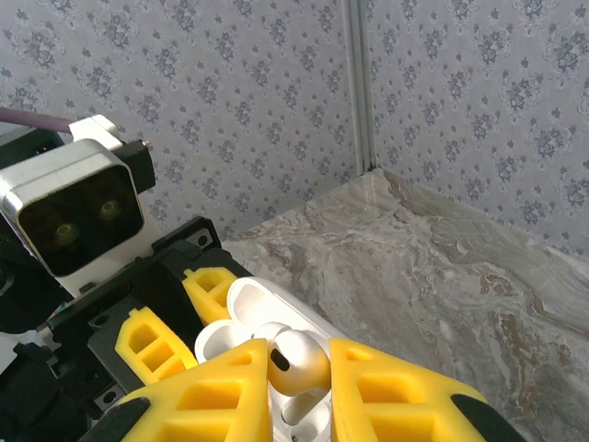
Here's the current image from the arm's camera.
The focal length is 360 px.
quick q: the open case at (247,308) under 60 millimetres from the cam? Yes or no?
No.

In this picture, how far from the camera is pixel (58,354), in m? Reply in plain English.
Pixel (58,354) has a depth from the camera of 0.157 metres.

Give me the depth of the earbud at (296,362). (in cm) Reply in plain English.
Seen from the camera, the earbud at (296,362) lies at a depth of 8.4 centimetres.

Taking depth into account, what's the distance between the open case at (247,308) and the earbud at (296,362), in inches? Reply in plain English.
The segment joining the open case at (247,308) and the earbud at (296,362) has a length of 2.1 inches.

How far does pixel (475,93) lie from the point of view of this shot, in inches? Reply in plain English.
Pixel (475,93) appears at a camera distance of 24.3 inches.

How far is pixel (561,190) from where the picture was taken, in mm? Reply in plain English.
The distance from the camera to pixel (561,190) is 557 millimetres.

